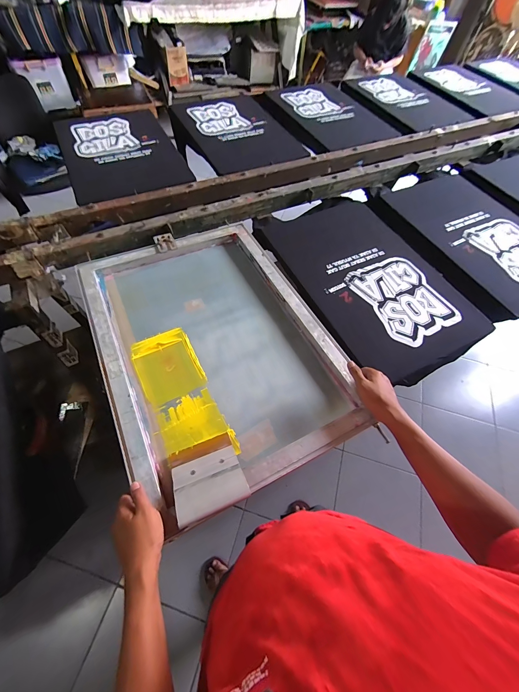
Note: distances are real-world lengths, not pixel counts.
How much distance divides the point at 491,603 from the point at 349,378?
39.7cm

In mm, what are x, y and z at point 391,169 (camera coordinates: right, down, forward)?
(490, -652, 1047)

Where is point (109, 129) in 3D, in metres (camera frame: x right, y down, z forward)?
(-0.601, -0.868, 1.135)

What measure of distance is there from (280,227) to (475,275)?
617mm

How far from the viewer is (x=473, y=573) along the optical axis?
239 mm

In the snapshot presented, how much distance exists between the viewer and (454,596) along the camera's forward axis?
0.708ft

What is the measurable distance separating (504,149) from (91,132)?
5.582 feet

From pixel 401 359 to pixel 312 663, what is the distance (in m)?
0.598

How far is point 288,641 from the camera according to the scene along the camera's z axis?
238 mm

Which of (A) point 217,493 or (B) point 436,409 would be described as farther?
(B) point 436,409

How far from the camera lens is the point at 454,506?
405mm

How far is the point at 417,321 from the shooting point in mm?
739

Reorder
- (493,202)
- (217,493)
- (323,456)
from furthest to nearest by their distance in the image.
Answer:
1. (323,456)
2. (493,202)
3. (217,493)

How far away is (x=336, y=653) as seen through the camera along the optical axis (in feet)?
0.676

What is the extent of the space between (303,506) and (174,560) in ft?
1.907

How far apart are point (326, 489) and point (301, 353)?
1016 millimetres

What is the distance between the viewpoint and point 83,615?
1112 millimetres

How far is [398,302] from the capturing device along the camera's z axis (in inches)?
30.06

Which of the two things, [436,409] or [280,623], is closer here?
[280,623]

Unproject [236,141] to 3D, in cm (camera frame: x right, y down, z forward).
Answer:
(-9.5, -85.4, 118.1)

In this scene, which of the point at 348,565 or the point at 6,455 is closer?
the point at 348,565

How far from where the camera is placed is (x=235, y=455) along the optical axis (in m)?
0.496

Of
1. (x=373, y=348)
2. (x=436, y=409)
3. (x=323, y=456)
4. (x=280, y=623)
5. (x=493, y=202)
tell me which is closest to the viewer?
(x=280, y=623)
